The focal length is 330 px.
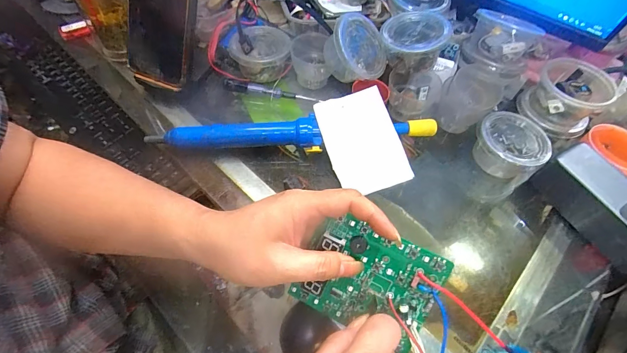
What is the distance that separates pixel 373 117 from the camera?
38.3 centimetres

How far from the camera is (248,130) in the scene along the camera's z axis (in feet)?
1.212

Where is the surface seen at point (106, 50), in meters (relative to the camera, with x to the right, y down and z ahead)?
(-0.286, -0.174, 0.453)

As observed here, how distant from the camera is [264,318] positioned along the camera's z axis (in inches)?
15.73

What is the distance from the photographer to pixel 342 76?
1.376ft

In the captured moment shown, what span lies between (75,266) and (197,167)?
23.3 centimetres

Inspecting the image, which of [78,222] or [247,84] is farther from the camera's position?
[247,84]

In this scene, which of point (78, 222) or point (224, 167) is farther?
point (224, 167)

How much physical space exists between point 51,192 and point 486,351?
0.418m

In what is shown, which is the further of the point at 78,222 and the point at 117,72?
the point at 117,72

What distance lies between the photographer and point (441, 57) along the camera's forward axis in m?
0.433

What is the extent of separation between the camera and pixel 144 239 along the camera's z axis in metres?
0.283

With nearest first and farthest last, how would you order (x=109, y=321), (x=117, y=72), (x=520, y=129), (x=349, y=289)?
(x=349, y=289), (x=109, y=321), (x=520, y=129), (x=117, y=72)

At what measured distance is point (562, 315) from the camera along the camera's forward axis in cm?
44.1

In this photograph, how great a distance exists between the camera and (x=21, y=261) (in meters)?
0.310

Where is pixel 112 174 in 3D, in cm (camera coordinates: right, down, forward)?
(-19.7, -0.2, 32.2)

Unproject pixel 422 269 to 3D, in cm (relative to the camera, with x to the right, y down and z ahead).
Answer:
(8.9, 7.6, 26.7)

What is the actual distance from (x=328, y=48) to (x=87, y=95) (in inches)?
16.75

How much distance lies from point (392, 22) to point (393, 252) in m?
0.280

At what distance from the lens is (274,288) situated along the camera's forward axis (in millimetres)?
421

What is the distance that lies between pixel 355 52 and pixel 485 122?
17.4 cm

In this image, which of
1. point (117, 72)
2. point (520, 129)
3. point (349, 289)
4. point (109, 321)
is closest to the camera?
point (349, 289)

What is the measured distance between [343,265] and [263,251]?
0.065 m
